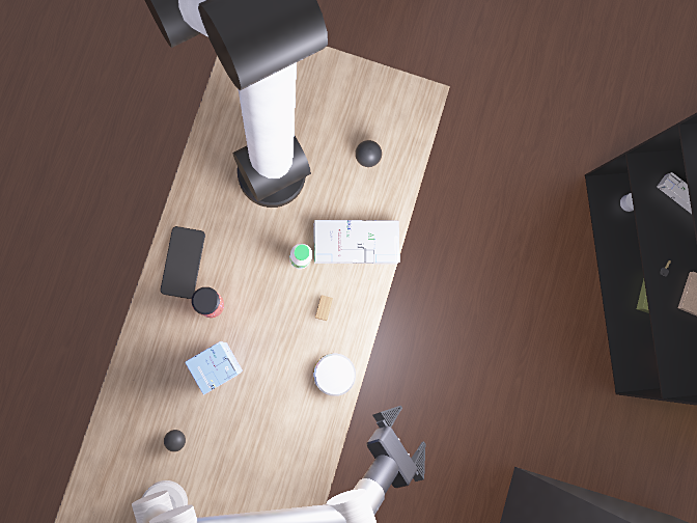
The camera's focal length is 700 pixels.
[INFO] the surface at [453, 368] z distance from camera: 2.32 m
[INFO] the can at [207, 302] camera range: 1.31 m
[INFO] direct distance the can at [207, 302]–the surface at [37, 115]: 1.34 m
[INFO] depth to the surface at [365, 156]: 1.46 m
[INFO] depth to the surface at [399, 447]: 1.28 m
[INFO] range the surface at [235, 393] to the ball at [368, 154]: 0.56 m
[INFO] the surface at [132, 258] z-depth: 2.25 m
